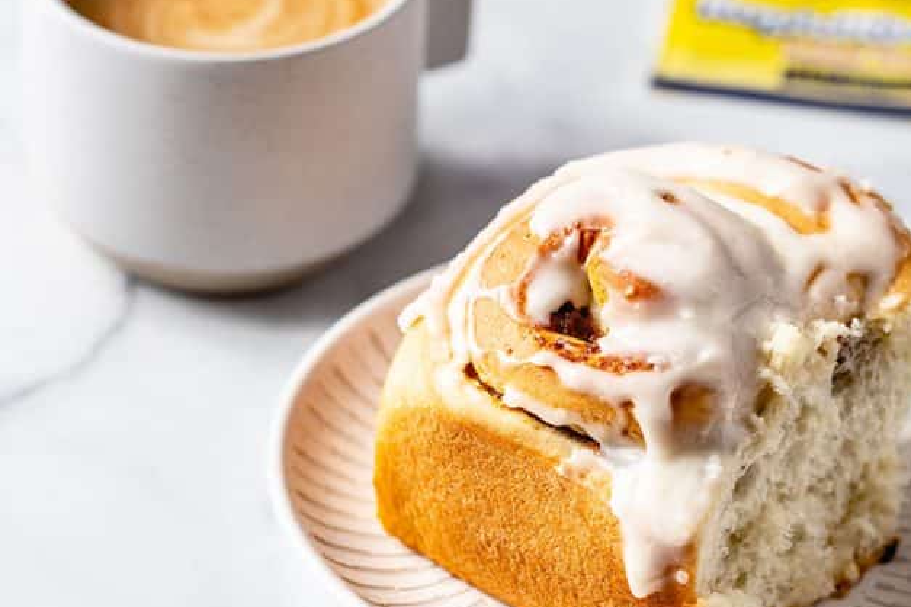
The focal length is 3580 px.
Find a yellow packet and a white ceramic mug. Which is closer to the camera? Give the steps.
Yellow packet: pixel (833, 28), depth ≈ 91.5 cm
White ceramic mug: pixel (234, 115), depth ≈ 77.0 cm
Compare the depths: 77.0 < 91.5
Closer to the camera: white ceramic mug
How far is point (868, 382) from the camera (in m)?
0.706
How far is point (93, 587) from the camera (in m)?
0.731
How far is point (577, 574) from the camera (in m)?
0.690
